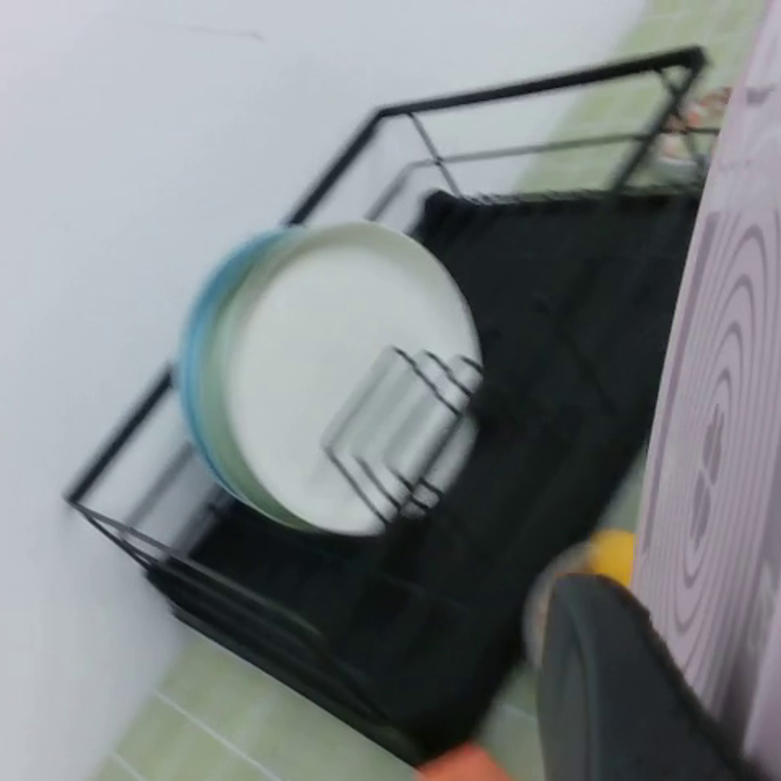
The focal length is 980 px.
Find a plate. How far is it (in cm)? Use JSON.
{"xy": [353, 292], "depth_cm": 59.9}
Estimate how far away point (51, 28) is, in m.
0.633
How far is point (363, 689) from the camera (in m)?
0.536
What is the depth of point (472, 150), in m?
0.836
